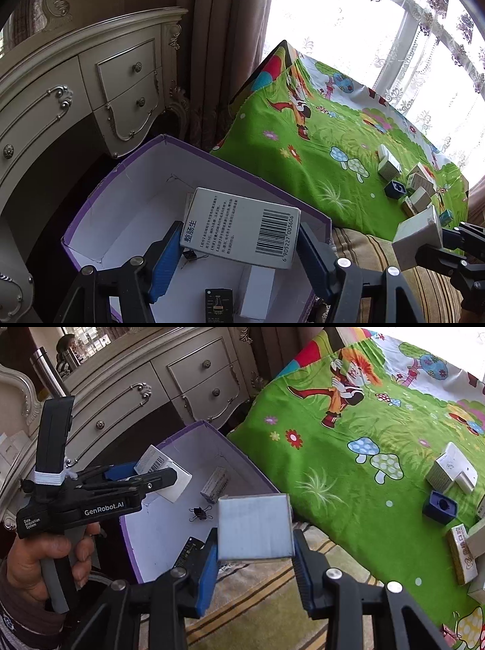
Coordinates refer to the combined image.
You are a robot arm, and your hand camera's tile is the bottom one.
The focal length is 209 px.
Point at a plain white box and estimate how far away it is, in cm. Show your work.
Pixel: (256, 527)
Edges: (217, 530), (291, 525)
Size in pixels = sqrt((291 - 217)**2 + (530 - 525)**2) = 74 px
Real size ~ 3.8 cm
Depth = focal length * real size / size in pixels = 209 * 3.8 / 74 = 10.7 cm
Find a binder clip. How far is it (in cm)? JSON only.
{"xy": [200, 512], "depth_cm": 41.5}
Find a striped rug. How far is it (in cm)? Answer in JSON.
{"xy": [254, 624], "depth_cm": 12.8}
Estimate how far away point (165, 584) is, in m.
0.066
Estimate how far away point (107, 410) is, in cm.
46.0
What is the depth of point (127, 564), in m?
0.922
